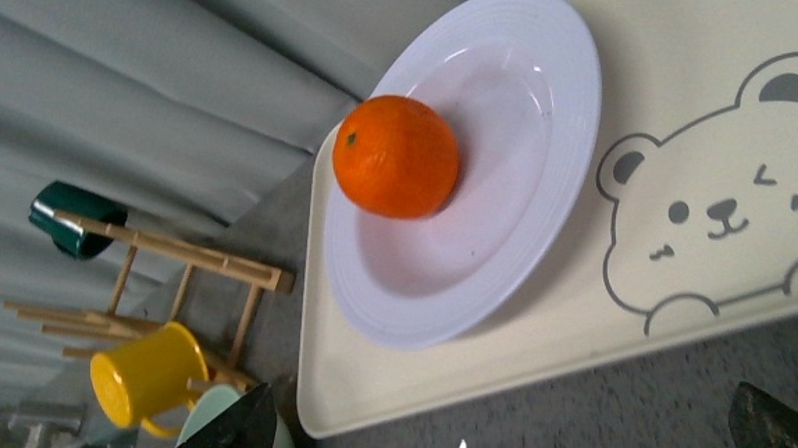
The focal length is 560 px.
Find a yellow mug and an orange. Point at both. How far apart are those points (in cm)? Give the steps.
Yellow mug: pixel (146, 374), depth: about 46.8 cm
Orange: pixel (395, 156), depth: about 31.5 cm
Gap in the image plane: about 27.3 cm
Depth gap = 46.8 - 31.5 = 15.3 cm
Total distance = sqrt(gap in the image plane^2 + depth gap^2) = sqrt(27.3^2 + 15.3^2) = 31.3 cm
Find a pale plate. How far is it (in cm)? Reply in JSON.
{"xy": [528, 144], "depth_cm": 32.0}
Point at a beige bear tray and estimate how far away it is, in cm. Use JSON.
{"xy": [723, 100], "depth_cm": 23.9}
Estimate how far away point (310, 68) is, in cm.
45.7
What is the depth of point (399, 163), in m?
0.32
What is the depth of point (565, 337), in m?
0.26
